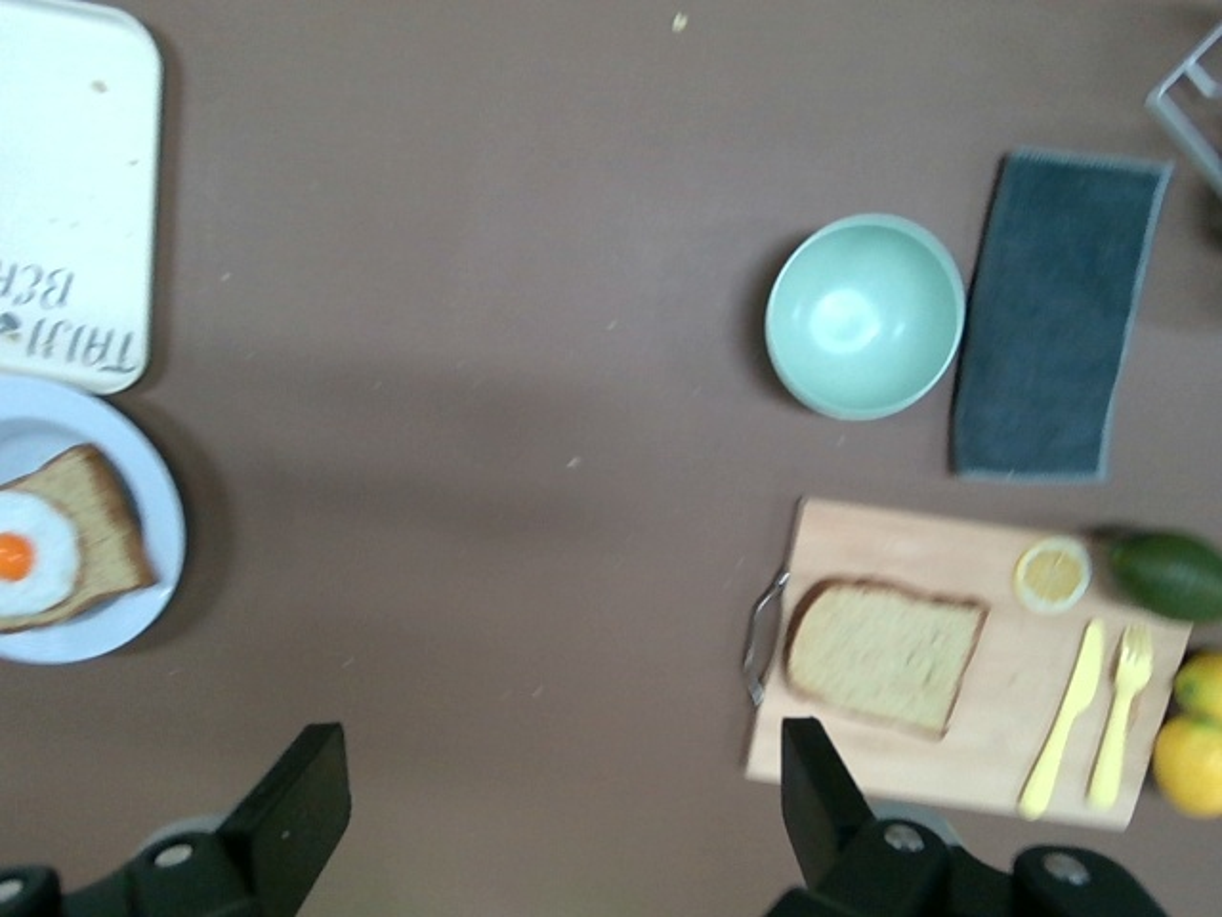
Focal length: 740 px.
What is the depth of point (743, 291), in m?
0.550
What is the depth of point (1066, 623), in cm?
58.4
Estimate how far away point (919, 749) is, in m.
0.606
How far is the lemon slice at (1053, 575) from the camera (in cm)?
56.7
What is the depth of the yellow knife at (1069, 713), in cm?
63.1
